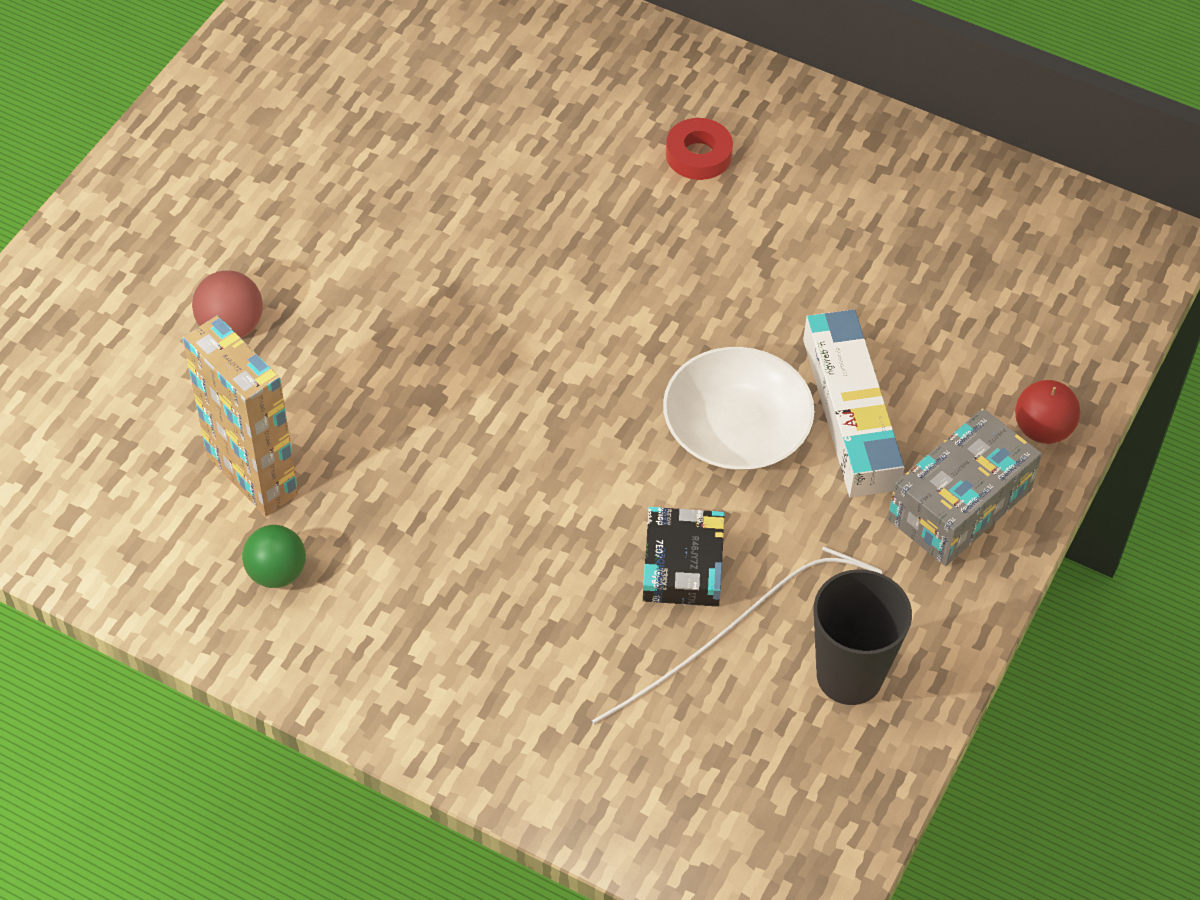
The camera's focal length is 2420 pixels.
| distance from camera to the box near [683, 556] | 2.2 m |
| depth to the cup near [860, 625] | 2.1 m |
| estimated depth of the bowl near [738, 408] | 2.3 m |
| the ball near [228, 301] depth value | 2.3 m |
